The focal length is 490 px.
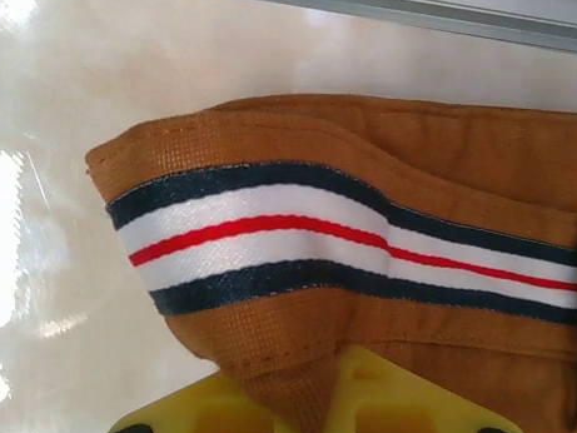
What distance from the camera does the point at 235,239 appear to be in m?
0.08

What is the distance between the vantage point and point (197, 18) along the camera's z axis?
120 mm

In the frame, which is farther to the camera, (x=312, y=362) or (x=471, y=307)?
(x=471, y=307)

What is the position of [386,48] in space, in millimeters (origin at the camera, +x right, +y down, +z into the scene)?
(26, -44, 127)

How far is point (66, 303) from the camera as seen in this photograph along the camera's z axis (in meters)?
0.12

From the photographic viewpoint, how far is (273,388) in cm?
7.1

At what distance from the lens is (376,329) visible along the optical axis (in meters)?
0.12

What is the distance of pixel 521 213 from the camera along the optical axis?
12.5 centimetres

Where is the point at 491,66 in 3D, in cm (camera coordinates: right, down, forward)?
(5.6, -4.1, 13.1)

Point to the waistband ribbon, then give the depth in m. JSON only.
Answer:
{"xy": [358, 245], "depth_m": 0.099}

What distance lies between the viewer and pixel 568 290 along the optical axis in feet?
0.42

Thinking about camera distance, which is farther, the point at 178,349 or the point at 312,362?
the point at 178,349

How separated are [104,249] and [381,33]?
8.9cm

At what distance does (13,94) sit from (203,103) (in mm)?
44

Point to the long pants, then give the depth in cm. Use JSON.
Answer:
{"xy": [483, 170], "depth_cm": 12.6}

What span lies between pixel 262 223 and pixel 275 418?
29mm

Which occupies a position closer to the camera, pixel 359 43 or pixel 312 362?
pixel 312 362

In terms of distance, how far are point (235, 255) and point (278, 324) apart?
0.01m

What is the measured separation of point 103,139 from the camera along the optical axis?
120mm
